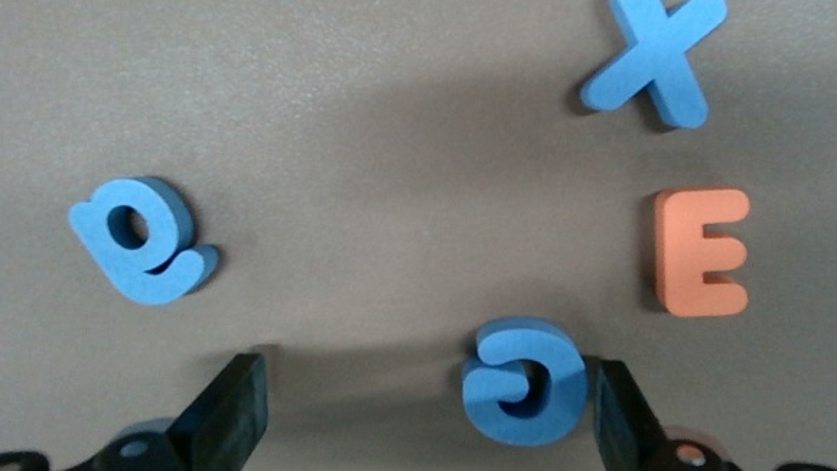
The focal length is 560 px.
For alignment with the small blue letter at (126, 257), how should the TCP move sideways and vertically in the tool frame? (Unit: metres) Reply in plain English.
Adjust 0.074 m left and 0.043 m up.
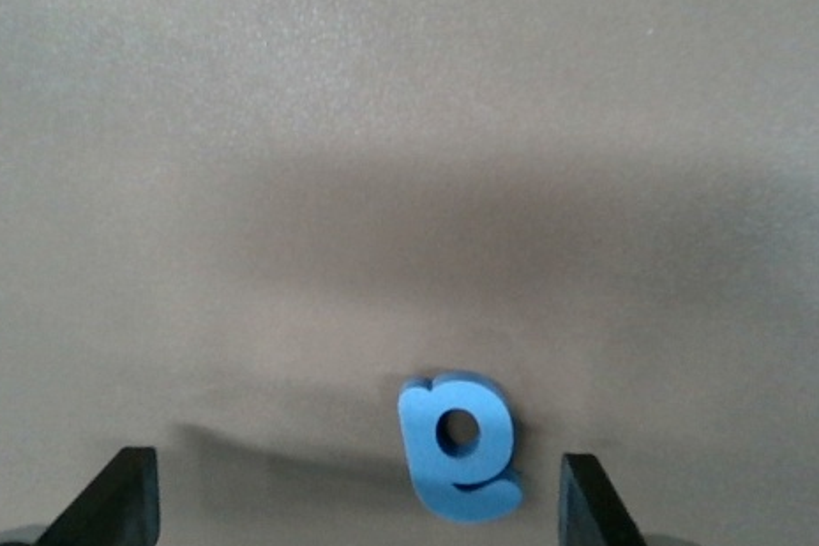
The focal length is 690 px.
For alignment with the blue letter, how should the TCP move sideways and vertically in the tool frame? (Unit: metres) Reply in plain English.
Adjust 0.024 m right and 0.006 m up.
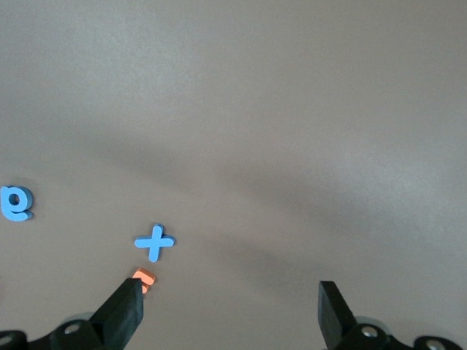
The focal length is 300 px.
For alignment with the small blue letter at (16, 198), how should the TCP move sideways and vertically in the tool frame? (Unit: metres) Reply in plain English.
Adjust 0.215 m left and 0.036 m up.
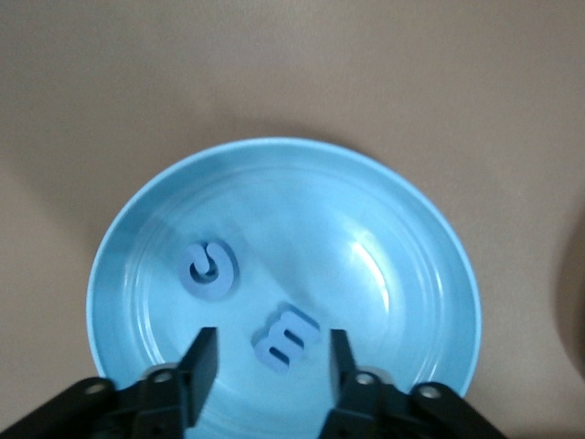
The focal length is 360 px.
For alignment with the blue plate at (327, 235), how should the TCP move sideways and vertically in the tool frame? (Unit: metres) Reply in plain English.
Adjust 0.027 m right and 0.054 m up.
